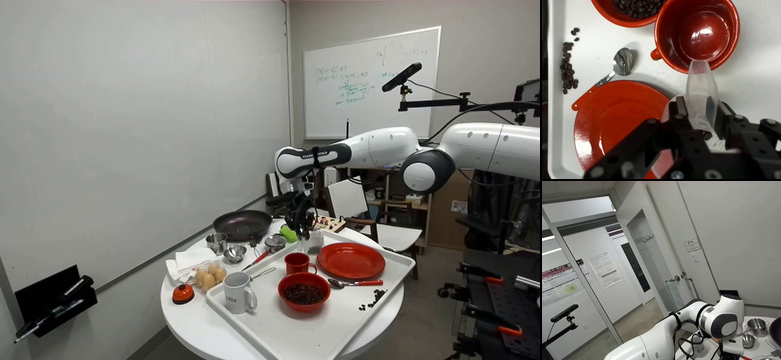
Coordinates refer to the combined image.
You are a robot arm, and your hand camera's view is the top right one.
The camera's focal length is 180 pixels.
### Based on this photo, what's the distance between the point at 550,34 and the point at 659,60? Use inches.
8.8

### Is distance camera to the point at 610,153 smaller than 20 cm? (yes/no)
Yes.

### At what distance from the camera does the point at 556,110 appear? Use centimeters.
39.1

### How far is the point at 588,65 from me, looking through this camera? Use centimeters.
35.7

